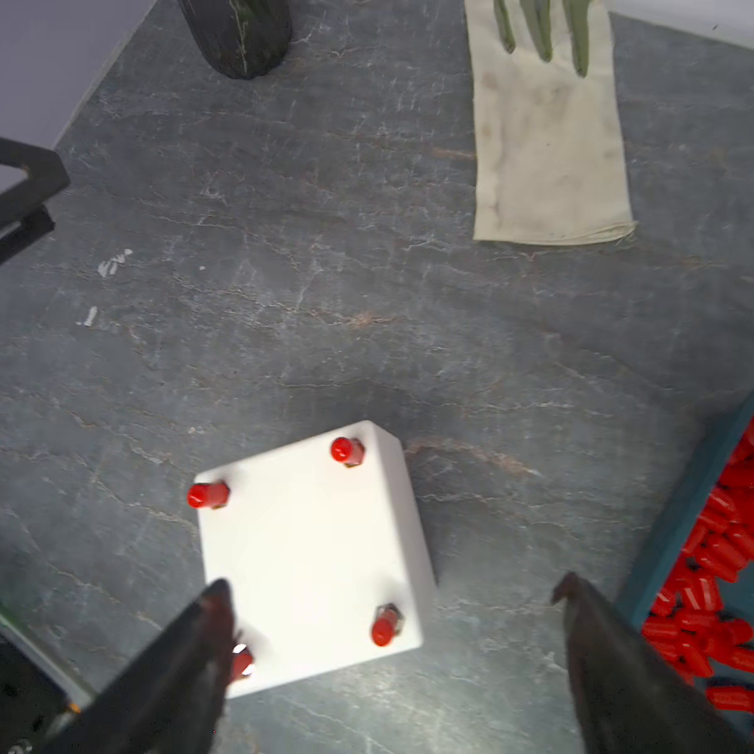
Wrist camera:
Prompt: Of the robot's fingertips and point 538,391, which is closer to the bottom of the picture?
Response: the robot's fingertips

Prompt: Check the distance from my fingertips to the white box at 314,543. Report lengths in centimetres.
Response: about 14.2 cm

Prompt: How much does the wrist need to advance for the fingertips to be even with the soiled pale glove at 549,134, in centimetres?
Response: about 35.5 cm

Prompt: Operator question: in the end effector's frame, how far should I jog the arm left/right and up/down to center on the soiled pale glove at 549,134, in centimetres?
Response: right by 13.2 cm and up by 9.2 cm

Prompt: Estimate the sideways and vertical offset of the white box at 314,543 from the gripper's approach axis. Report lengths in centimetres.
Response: left by 4.4 cm and down by 9.1 cm

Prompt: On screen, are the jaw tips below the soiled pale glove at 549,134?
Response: yes

